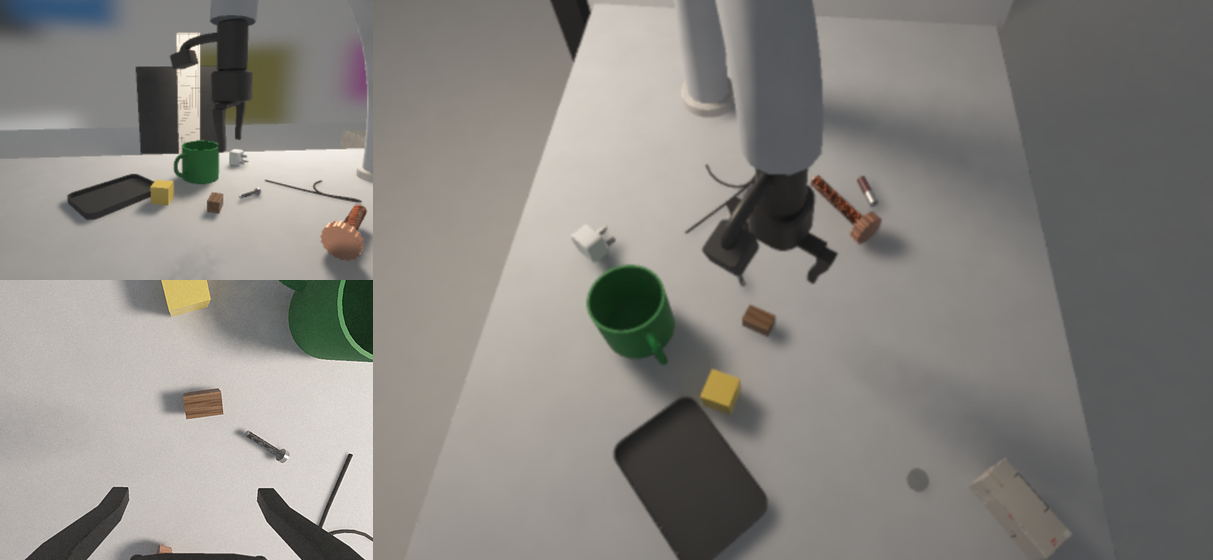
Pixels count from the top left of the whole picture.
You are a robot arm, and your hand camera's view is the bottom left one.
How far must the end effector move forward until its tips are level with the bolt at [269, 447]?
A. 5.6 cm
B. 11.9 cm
B.
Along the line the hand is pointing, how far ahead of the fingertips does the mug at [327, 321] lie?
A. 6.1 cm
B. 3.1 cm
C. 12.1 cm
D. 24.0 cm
A.
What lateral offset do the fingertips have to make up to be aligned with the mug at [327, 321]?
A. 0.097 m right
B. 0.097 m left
A.
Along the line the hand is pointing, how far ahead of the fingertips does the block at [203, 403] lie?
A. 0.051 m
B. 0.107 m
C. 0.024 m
B.
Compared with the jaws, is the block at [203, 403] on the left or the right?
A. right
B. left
A.
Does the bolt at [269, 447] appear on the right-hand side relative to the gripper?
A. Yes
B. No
A.
